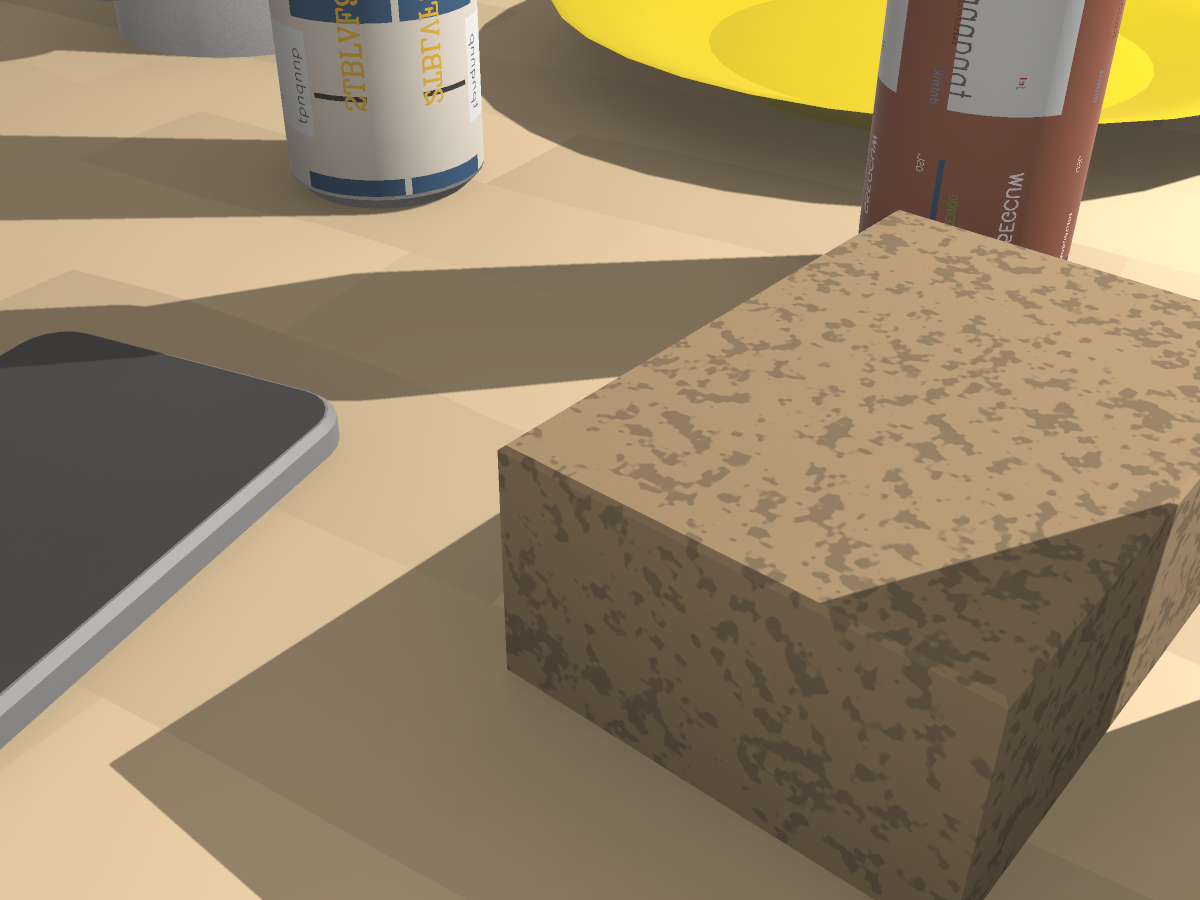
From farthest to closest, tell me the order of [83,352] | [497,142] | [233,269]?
1. [497,142]
2. [233,269]
3. [83,352]

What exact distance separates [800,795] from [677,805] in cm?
2.0

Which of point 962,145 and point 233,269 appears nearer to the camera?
point 962,145

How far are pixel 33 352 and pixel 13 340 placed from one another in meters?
0.025

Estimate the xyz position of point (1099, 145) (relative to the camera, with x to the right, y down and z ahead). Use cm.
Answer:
(14.9, -9.1, 39.0)

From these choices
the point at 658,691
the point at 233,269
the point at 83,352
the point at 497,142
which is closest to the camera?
the point at 658,691

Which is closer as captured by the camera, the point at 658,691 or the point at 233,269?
the point at 658,691

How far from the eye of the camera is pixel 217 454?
0.773 ft

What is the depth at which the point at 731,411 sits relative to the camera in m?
0.186

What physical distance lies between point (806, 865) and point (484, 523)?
88mm

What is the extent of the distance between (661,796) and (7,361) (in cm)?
16.5

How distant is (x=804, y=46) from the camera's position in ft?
1.499

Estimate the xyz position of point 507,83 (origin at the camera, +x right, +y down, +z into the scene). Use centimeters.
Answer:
(-3.1, -12.1, 43.4)

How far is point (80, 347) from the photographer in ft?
0.879

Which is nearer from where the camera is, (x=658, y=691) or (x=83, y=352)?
(x=658, y=691)

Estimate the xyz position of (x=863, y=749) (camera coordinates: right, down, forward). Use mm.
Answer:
(31, 36, 156)

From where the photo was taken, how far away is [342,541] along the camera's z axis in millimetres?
228

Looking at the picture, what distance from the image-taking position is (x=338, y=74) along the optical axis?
32.5cm

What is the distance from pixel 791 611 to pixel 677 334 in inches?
5.70

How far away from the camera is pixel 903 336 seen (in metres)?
0.204

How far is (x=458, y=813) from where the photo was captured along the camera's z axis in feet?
0.585

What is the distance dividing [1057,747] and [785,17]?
37.7 cm

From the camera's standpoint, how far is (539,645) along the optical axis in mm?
192
